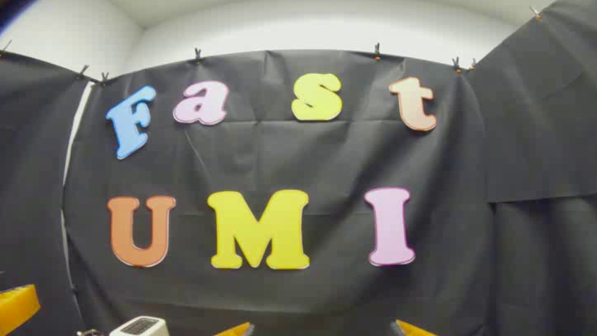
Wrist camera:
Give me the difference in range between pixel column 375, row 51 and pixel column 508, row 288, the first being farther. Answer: Roughly 65.6 cm.
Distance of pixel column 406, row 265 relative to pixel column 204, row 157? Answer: Roughly 91.3 cm.
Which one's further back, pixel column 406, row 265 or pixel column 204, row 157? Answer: Pixel column 204, row 157.
